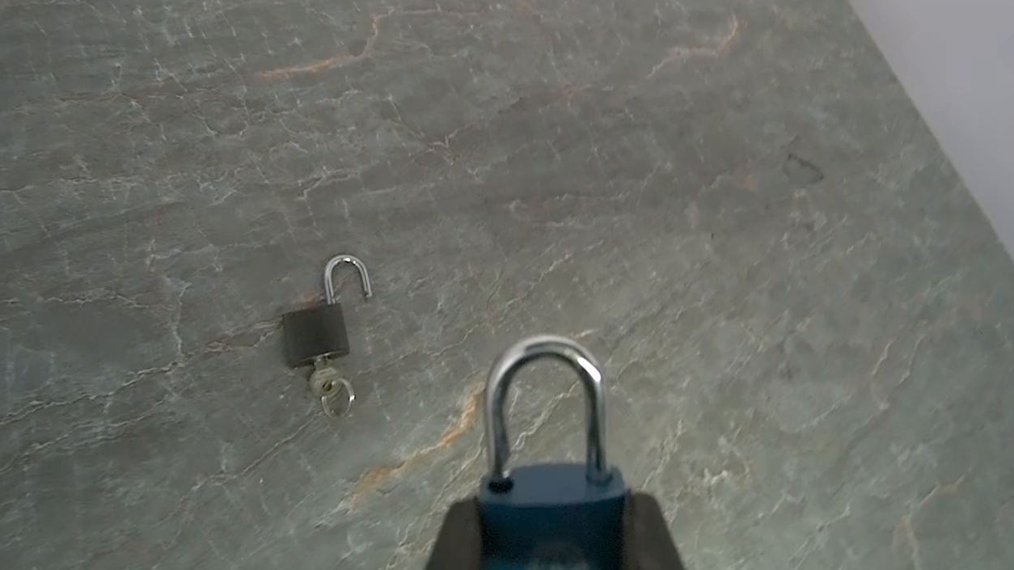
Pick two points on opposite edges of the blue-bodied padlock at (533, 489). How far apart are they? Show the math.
Real span ≈ 2.4 cm
Edge pixels: (480, 489), (625, 489)
Span in pixels = 625 - 480 = 145 px
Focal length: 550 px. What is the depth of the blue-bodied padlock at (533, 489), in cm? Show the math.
Depth = focal length * real span / span in pixels = 550 * 2.4 / 145 = 9.1 cm
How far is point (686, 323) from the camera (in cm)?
40.5
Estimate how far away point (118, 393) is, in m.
0.277
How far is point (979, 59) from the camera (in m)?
0.617
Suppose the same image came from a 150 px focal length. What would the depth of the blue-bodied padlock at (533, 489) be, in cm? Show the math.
Depth = focal length * real span / span in pixels = 150 * 2.4 / 145 = 2.5 cm
